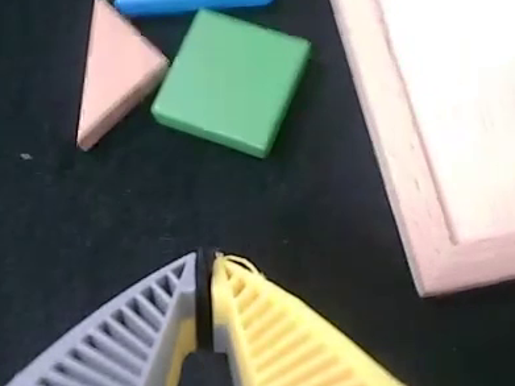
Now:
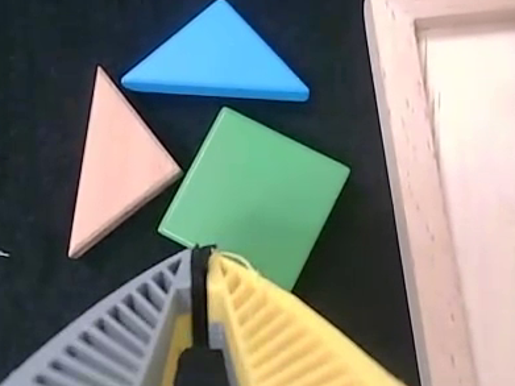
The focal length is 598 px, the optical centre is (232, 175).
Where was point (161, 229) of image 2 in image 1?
[153, 109]
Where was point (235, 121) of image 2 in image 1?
[210, 17]
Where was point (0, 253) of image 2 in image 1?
[23, 156]
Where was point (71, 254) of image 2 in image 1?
[80, 143]
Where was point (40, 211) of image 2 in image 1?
[55, 115]
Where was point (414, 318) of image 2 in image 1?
[379, 160]
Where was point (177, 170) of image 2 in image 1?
[164, 61]
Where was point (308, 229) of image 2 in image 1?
[278, 92]
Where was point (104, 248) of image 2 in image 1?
[110, 137]
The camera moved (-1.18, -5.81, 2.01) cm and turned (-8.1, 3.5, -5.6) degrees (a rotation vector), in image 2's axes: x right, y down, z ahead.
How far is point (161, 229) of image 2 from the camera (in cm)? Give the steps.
Match in image 1: (153, 109)
Lens distortion: small
Without the rotation = (153, 109) rotated by (8.1, -3.5, 5.6) degrees = (124, 11)
Parallax in y = 11 − 229 = -218 px
Pixels from centre = 11 − 175 = -164 px
Depth = (focal length × move down − pixels from centre × move ahead) ÷ parallax = (598 × (-5.81) − (-164) × 2.01) ÷ (-218) = (-3474.38 − (-329.64)) ÷ (-218) = -3144.74 ÷ (-218) = 14.4 cm
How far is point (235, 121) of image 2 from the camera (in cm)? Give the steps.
Match in image 1: (210, 17)
Lens distortion: small
Without the rotation = (210, 17) rotated by (8.1, -3.5, 5.6) degrees = (192, -82)
Parallax in y = -82 − 121 = -203 px
Pixels from centre = -82 − 175 = -257 px
Depth = (focal length × move down − pixels from centre × move ahead) ÷ parallax = (598 × (-5.81) − (-257) × 2.01) ÷ (-203) = (-3474.38 − (-516.57)) ÷ (-203) = -2957.81 ÷ (-203) = 14.6 cm
